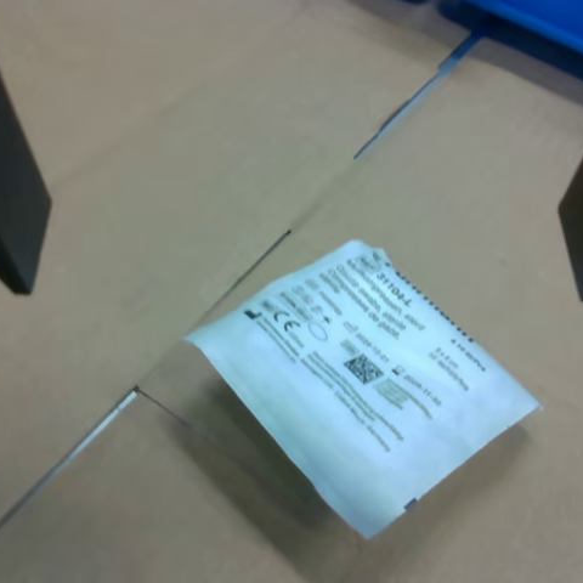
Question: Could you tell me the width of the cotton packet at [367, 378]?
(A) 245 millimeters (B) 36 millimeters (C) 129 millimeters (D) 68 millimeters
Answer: (D) 68 millimeters

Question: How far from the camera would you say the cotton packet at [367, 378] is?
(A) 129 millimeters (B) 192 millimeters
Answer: (B) 192 millimeters

